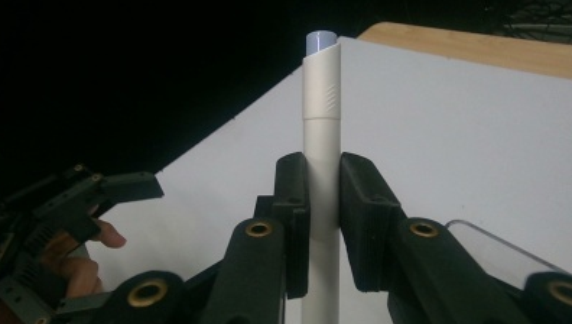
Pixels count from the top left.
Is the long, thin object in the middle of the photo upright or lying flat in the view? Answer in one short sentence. It is upright in the view.
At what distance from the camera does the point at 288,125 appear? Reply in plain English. From the lens, the point at 288,125 is about 43.1 centimetres away.
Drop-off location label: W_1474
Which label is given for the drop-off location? W_1474
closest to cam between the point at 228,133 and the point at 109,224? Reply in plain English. In the comparison between the point at 228,133 and the point at 109,224, the closer to the camera is the point at 109,224.
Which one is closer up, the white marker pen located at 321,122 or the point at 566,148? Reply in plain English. Between the white marker pen located at 321,122 and the point at 566,148, the lens is nearest to the white marker pen located at 321,122.
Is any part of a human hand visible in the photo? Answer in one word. Yes
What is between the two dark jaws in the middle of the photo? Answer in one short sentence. A white pen-like object is between the jaws.
